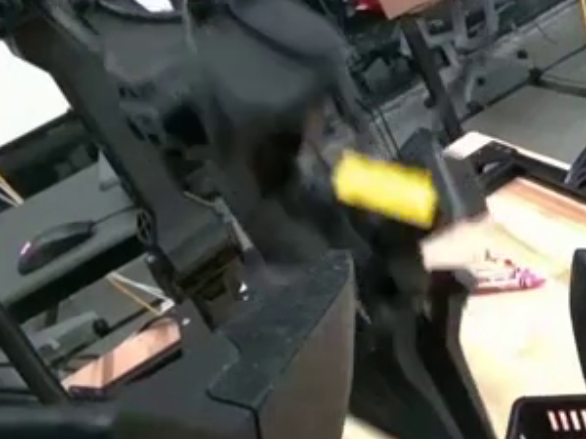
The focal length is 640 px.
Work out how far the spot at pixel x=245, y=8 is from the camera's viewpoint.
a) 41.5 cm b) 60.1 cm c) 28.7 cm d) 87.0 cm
c
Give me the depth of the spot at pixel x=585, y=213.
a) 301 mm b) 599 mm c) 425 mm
b
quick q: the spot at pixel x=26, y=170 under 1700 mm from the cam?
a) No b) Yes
a
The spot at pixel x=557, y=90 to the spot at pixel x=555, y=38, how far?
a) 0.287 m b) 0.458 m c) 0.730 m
c
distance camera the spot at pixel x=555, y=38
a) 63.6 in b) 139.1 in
b
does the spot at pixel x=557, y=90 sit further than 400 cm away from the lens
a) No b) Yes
a
